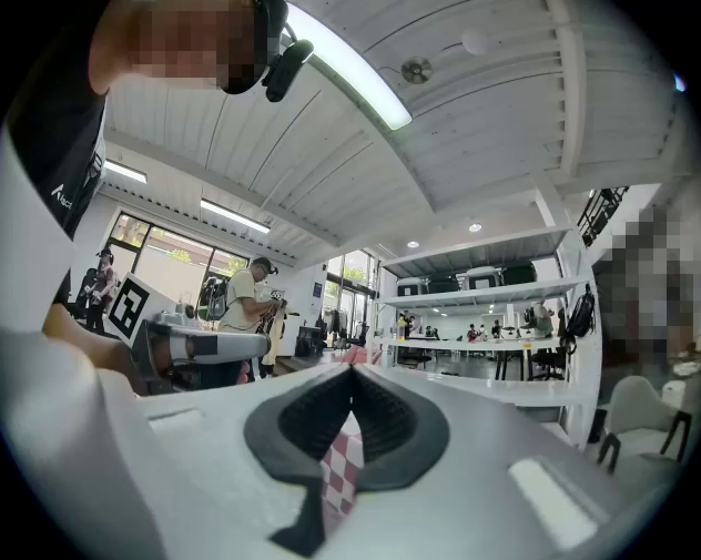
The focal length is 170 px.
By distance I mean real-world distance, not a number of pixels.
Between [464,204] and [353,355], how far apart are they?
2.940 m

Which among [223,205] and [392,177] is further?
[223,205]

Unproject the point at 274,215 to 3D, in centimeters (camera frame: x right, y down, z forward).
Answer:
(-140.6, -118.8, 283.4)

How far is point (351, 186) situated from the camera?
237.3 cm

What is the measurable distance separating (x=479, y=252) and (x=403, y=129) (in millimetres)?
1587

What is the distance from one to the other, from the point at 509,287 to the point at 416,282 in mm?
977

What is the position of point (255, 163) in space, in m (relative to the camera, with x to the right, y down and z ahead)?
(-1.383, -1.691, 1.957)

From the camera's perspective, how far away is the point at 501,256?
4.845ft

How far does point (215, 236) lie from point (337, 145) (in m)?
3.957

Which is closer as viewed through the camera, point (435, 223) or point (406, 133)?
point (406, 133)

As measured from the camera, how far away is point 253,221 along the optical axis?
2554mm

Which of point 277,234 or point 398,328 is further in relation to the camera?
point 277,234

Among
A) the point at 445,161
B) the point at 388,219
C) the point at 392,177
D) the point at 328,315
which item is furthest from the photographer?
the point at 328,315

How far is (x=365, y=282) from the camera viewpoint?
7.373m

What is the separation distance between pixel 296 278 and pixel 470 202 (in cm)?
498.2

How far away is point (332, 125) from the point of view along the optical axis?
148.5 centimetres

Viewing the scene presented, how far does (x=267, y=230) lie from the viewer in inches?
111.53

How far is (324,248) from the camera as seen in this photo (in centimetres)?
417.1

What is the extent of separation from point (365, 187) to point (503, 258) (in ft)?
6.901

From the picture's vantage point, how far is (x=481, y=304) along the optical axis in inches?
67.19

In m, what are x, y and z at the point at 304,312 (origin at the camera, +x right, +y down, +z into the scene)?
(-1.535, 1.073, 5.419)

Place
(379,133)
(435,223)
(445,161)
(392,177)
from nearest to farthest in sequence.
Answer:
1. (379,133)
2. (445,161)
3. (392,177)
4. (435,223)

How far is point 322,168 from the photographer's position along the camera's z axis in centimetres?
206.7
